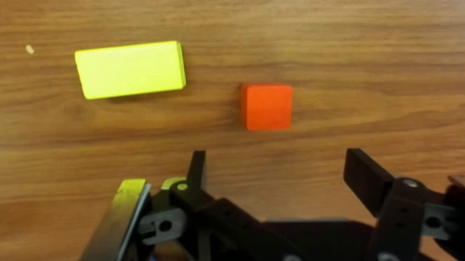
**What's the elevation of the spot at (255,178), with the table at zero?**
about 0 mm

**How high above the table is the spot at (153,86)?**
about 33 mm

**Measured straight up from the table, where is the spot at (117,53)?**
about 34 mm

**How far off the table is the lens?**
about 205 mm

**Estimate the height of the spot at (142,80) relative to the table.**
about 33 mm

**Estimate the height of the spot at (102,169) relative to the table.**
about 0 mm

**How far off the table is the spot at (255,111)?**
about 37 mm

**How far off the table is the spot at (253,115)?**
about 37 mm

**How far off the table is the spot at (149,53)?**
about 33 mm

